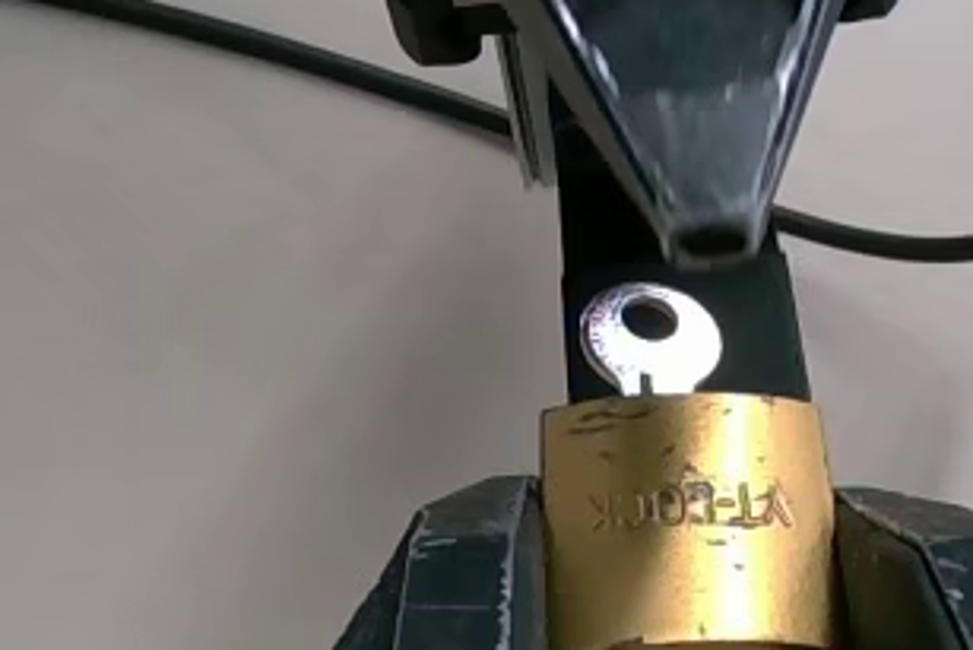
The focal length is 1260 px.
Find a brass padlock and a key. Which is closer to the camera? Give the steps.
Brass padlock: at (683, 546), depth ≈ 9.7 cm
Key: at (651, 337), depth ≈ 12.3 cm
Depths: 9.7 < 12.3
Answer: brass padlock
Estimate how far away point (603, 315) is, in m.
0.124
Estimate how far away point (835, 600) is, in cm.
9.9
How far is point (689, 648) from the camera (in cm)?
9.5
